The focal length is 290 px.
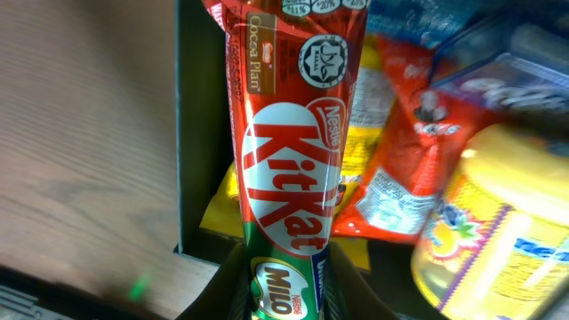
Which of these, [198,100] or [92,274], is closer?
[198,100]

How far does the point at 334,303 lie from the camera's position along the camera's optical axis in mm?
61

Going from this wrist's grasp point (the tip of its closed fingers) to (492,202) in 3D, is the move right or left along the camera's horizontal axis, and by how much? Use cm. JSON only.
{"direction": "right", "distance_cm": 8.5}

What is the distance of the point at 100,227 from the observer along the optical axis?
306 millimetres

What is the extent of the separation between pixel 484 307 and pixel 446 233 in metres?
0.035

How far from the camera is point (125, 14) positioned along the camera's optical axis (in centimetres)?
19.7

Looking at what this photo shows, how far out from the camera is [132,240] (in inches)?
11.99

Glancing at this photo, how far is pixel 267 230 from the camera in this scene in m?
0.073

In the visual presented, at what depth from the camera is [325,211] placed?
0.238 ft

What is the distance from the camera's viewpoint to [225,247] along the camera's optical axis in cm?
17.5

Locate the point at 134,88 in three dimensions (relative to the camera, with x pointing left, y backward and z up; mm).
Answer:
(113, -221, 54)

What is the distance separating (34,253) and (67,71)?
26.9 centimetres

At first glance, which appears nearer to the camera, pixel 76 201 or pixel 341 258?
pixel 341 258

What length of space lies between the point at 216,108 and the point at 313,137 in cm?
11.3

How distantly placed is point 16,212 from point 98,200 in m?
0.128

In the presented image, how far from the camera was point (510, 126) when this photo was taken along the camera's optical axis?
0.123 meters

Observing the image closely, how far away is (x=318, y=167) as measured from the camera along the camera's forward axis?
68 mm

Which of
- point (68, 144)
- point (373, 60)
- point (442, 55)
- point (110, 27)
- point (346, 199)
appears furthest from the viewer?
point (68, 144)

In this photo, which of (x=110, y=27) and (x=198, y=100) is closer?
(x=198, y=100)

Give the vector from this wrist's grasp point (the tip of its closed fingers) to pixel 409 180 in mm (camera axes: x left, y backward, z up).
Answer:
(-66, -54, 23)

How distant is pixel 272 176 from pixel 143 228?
27.2 cm

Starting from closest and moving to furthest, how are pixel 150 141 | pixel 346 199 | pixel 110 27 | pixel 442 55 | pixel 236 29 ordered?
pixel 236 29, pixel 442 55, pixel 346 199, pixel 110 27, pixel 150 141

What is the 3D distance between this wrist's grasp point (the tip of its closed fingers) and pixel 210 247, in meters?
0.091

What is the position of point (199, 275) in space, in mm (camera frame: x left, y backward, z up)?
(88, -306, -124)

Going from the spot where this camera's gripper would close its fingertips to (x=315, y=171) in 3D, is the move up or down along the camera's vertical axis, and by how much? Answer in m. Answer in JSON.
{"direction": "up", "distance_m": 0.032}

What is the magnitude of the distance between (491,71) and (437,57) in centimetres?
2.6

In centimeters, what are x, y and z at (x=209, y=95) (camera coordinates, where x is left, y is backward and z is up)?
(3.8, -15.3, 3.3)
